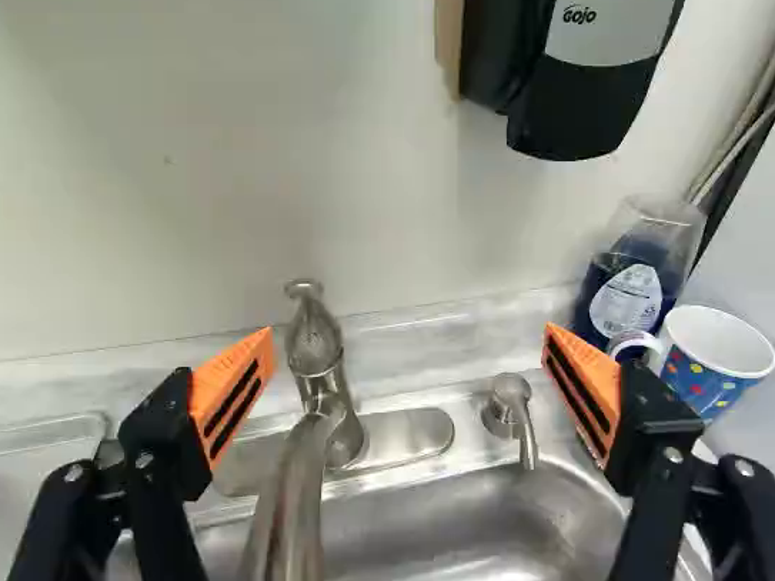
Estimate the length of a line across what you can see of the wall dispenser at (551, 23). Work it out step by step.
True size ≈ 13.0 cm
Opposite edges: (465, 18), (670, 32)
Size in the image = √((670 − 465)² + (32 − 18)²) = 205 px
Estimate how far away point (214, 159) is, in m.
0.28
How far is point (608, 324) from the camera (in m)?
0.39
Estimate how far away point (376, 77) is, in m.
0.27
